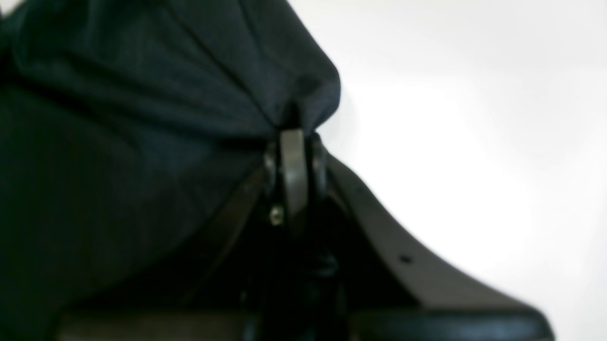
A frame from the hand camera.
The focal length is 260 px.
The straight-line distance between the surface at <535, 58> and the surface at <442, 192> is 3.0 in.
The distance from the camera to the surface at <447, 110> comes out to 4.6 in.
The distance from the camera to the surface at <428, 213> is 4.4 in.
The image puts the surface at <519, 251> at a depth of 4.4 in.
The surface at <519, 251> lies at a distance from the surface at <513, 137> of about 2.0 in.
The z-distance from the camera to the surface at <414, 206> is 4.4 in.
